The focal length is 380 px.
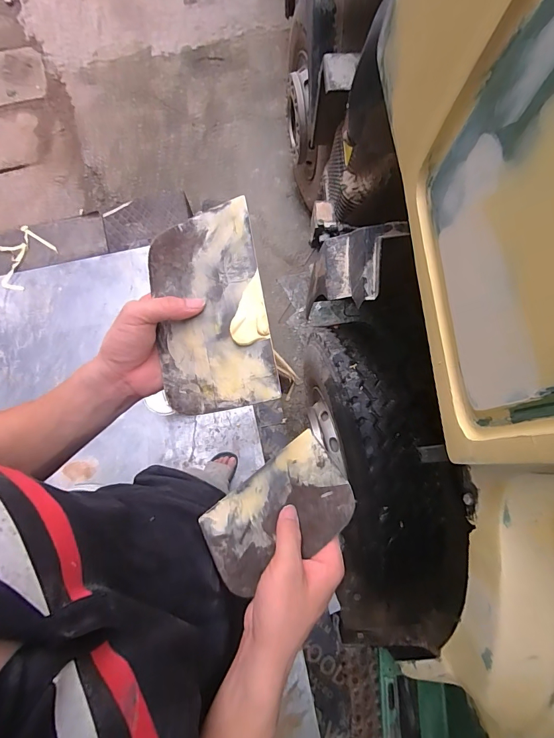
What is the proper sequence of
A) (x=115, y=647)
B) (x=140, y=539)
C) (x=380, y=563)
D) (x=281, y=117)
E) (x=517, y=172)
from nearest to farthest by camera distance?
(x=115, y=647), (x=140, y=539), (x=517, y=172), (x=380, y=563), (x=281, y=117)

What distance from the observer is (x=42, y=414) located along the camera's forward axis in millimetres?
358

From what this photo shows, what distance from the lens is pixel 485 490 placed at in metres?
0.52

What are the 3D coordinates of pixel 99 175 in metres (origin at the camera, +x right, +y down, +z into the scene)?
(-1.081, -1.179, 2.289)

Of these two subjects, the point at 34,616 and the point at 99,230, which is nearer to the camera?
the point at 34,616

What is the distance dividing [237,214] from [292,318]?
1879 millimetres

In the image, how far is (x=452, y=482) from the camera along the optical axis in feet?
3.60

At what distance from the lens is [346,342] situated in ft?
4.39

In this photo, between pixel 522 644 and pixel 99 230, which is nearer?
pixel 522 644

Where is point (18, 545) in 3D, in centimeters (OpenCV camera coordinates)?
(-15.5, 10.6, 22.5)

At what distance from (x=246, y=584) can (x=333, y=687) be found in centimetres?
118.1

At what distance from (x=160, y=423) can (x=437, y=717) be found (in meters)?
1.21

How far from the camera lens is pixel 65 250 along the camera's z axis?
1466 mm

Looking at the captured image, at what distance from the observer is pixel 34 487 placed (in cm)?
27.1

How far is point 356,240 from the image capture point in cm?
108.2

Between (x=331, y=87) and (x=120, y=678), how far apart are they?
1.40 meters

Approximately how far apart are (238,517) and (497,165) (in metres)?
0.47

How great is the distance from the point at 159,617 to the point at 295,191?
7.985ft

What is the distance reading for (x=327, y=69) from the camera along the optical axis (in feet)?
3.75

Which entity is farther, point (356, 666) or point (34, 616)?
point (356, 666)

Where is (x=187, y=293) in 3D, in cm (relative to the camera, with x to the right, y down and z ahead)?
(-8.5, -7.2, 35.7)

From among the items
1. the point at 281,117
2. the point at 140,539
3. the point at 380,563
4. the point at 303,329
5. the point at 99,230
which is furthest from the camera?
the point at 281,117

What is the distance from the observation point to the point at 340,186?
131.5 centimetres
